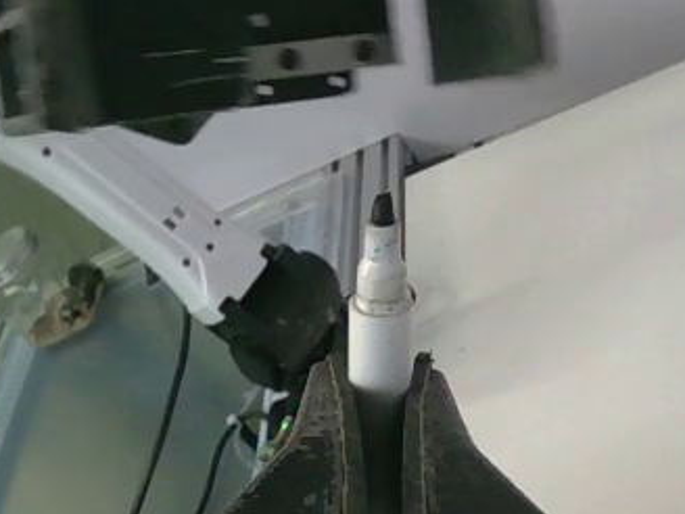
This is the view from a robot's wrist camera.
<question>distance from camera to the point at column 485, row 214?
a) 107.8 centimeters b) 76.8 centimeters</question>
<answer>b</answer>
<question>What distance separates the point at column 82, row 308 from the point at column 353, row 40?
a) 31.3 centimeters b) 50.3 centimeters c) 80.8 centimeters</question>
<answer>c</answer>
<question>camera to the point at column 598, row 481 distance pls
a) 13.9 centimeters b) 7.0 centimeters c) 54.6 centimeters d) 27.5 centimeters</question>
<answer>c</answer>
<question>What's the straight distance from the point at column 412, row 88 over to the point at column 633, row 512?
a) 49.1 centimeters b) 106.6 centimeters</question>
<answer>a</answer>
